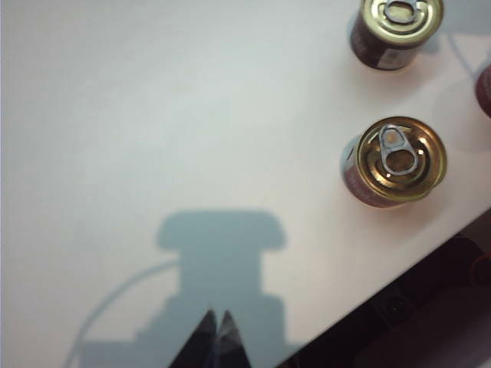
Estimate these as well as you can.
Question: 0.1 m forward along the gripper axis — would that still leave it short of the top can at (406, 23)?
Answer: yep

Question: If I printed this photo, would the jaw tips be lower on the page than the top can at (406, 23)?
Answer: yep

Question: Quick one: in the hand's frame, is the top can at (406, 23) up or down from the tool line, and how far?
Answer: 0.061 m up

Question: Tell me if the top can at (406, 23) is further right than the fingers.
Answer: yep

